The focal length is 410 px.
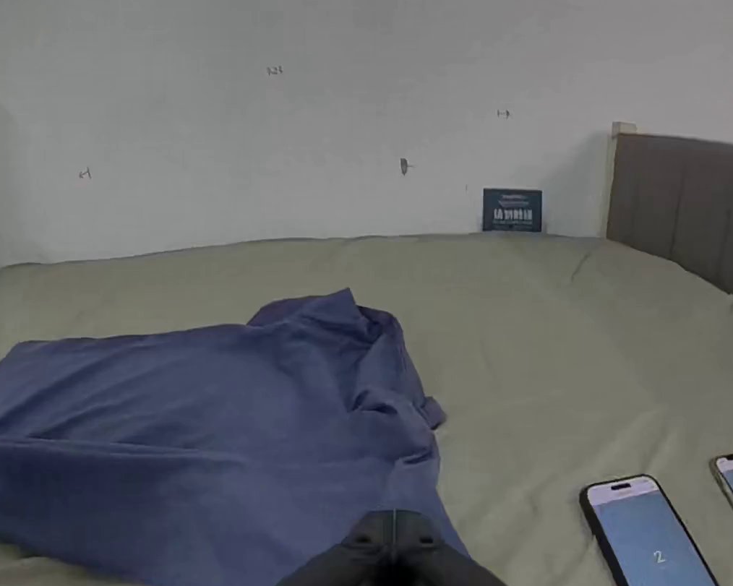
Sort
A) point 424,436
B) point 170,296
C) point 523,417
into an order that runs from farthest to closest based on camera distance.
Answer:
point 170,296 > point 523,417 > point 424,436

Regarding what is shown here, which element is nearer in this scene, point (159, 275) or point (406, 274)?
point (406, 274)

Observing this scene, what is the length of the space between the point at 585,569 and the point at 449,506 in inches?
4.34

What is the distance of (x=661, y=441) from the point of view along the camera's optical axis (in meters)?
0.296

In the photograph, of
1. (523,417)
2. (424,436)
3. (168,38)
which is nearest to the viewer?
(424,436)

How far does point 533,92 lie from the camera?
0.993m

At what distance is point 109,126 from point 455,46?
995 mm

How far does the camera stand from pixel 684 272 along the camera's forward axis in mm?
642

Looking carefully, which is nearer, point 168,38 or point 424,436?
point 424,436

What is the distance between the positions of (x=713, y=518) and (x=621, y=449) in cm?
10.6

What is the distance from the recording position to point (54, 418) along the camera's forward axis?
1.197 ft

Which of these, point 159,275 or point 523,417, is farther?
point 159,275

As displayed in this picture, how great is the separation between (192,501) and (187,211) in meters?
1.013

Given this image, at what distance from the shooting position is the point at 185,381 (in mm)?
432

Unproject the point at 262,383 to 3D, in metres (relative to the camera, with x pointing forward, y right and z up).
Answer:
(0.426, -0.113, -0.095)

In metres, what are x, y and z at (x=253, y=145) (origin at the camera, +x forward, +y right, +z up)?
(1.052, -0.308, 0.401)

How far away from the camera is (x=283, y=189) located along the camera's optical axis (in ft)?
3.590

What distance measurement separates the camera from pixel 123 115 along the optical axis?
1.007 m

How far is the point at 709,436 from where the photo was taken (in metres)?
0.287

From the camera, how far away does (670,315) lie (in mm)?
503

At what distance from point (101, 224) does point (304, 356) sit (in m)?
1.058

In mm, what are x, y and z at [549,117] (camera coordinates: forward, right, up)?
(1016, 497, 504)

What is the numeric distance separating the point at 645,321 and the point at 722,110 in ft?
3.702
